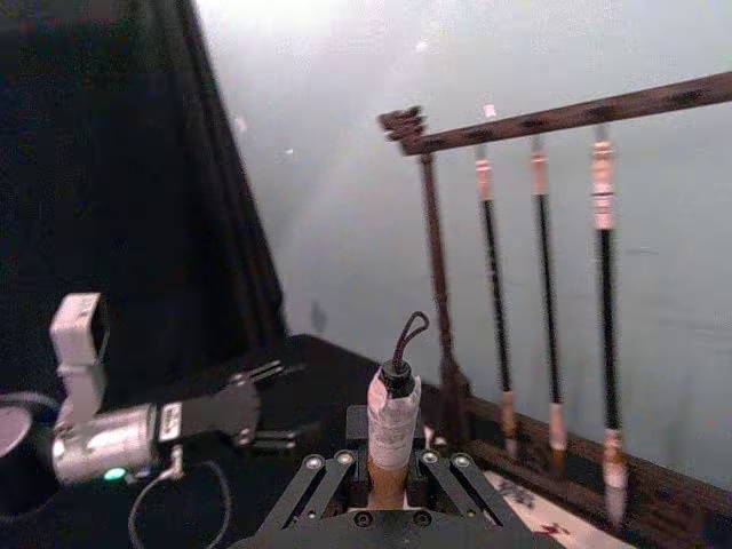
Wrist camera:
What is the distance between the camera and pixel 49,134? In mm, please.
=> The depth is 818 millimeters.
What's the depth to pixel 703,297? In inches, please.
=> The depth is 13.7 inches.
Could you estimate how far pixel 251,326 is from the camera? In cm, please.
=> 101.3 centimeters, roughly.
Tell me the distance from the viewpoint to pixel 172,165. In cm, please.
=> That's 93.3 centimeters.
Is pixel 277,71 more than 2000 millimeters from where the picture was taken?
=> no
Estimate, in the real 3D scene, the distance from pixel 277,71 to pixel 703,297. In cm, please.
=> It comes to 67.4 centimeters.
